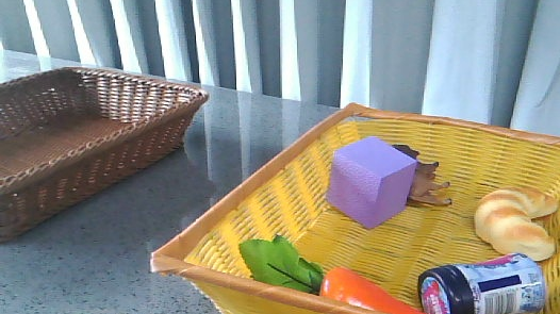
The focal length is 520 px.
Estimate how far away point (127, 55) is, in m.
0.957
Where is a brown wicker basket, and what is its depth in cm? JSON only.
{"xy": [81, 128], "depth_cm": 69.0}
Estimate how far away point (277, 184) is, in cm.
46.2
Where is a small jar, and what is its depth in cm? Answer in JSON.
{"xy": [466, 297], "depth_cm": 36.3}
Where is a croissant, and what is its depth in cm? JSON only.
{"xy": [505, 213], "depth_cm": 47.6}
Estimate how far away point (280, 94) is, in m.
0.883
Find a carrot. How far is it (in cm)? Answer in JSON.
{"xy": [346, 286], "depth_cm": 35.8}
